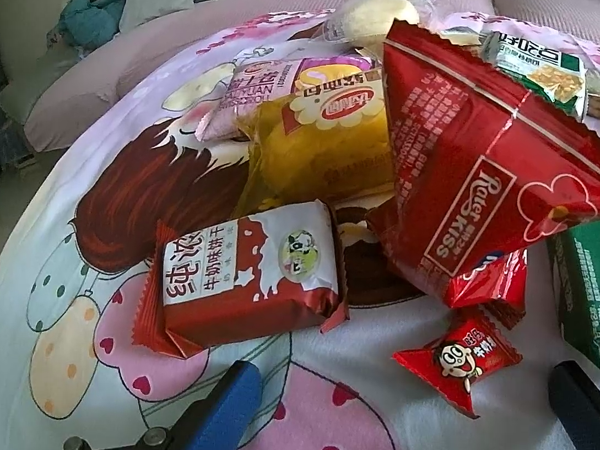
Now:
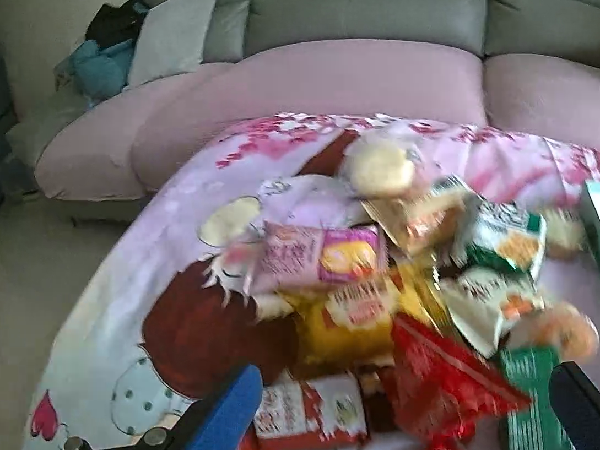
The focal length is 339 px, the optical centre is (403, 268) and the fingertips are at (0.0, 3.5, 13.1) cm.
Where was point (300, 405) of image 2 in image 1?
[232, 249]
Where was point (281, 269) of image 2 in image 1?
[243, 98]
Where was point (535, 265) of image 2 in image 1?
[579, 101]
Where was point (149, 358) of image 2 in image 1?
[75, 233]
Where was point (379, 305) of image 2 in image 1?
[367, 91]
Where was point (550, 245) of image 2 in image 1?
[590, 93]
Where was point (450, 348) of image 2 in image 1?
[493, 82]
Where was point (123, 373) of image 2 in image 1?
[47, 259]
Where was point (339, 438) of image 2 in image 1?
[286, 298]
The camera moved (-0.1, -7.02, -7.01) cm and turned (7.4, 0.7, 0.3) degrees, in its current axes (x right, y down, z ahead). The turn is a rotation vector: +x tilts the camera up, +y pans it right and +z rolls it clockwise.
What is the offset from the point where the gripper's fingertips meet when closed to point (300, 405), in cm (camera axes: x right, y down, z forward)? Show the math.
Match in image 1: (232, 249)
Lens distortion: too large to triangulate
Depth ≈ 17.4 cm
Right of the camera ≈ -5.8 cm
Down from the camera ≈ 7.8 cm
From the fingertips = (right, down, depth) - fingertips = (-5.8, 7.8, 17.4) - (0.0, 3.5, 13.1) = (-5.8, 4.3, 4.3) cm
If I closed now, would that point be between the fingertips? no
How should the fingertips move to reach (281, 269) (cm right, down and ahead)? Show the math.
Match in image 1: (243, 98)
Lens distortion: too large to triangulate
Depth ≈ 23.0 cm
Right of the camera ≈ -8.7 cm
Down from the camera ≈ 0.1 cm
From the fingertips = (right, down, depth) - fingertips = (-8.7, 0.1, 23.0) - (0.0, 3.5, 13.1) = (-8.7, -3.4, 9.9) cm
If I closed now, would that point be between the fingertips? no
